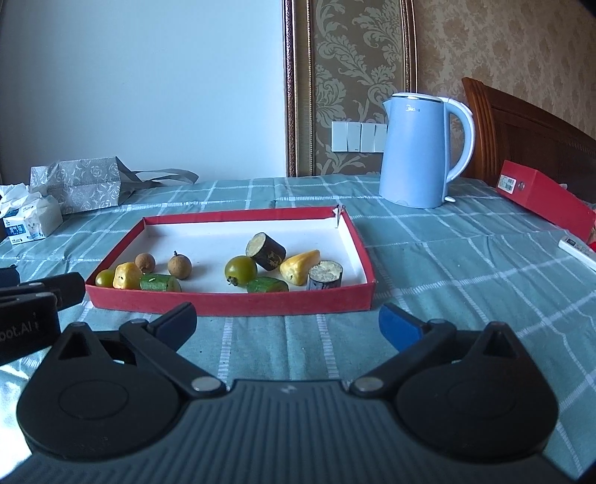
the silver gift bag located at (83,185) is the destination; in depth from the camera, the dark cut cylinder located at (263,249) goes farther
direction to move the light blue kettle to reach the red box located at (522,182), left or right: right
In the camera's frame, moving the silver gift bag located at (83,185) to where the red-rimmed white tray located at (209,237) is takes 14.5in right, 4.8in down and 4.8in back.
toward the light blue kettle, the camera-relative depth direction for the dark cut cylinder: farther
Along the camera's depth axis, the dark cut cylinder relative to the red box located at (522,182) is closer.
If the light blue kettle were picked up and set down at the dark cut cylinder, it would have traveled across the image to the left.
